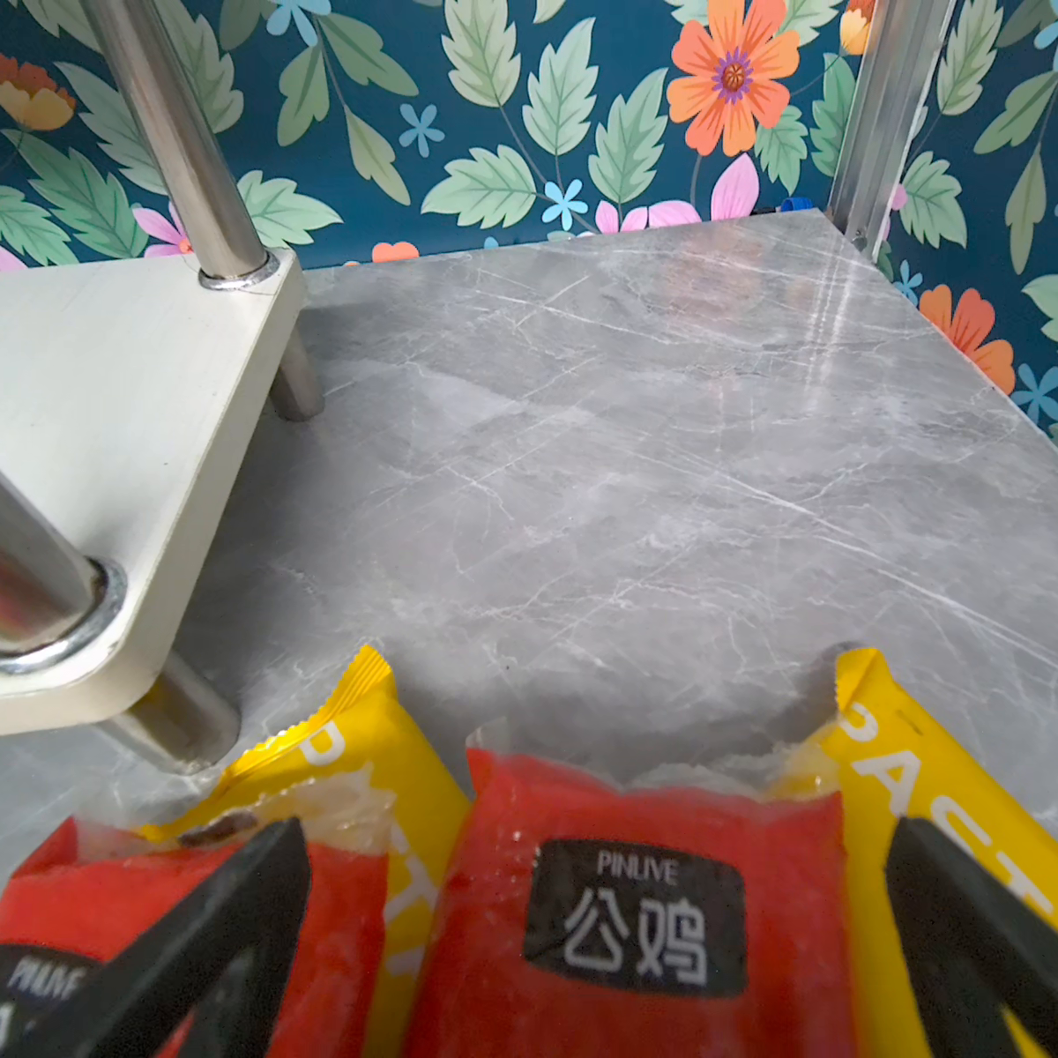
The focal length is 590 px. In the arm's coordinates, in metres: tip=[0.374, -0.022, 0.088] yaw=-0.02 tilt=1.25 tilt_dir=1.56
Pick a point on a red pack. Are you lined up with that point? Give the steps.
Red pack: at (643, 915)
Going straight down, the gripper lands at: (592, 894)
Offset right in the picture ≈ 0.010 m
Offset up in the picture ≈ -0.004 m
Picture right, in the arm's axes = (cos(yaw), sin(yaw)) = (cos(-0.02), sin(-0.02)) = (1.000, -0.020)
Picture up, in the arm's axes = (-sin(yaw), cos(yaw)) = (0.020, 1.000)
Move = offset right × picture right + offset up × picture up = 0.010 × (1.000, -0.020) + (-0.004) × (0.020, 1.000) = (0.010, -0.004) m
Goal = tip + move = (0.374, -0.022) + (0.010, -0.004) = (0.384, -0.026) m
Distance to move = √(0.010² + (-0.004)²) = 0.011 m
Lined up (within 0.02 m)? 0.011 < 0.02, so yes
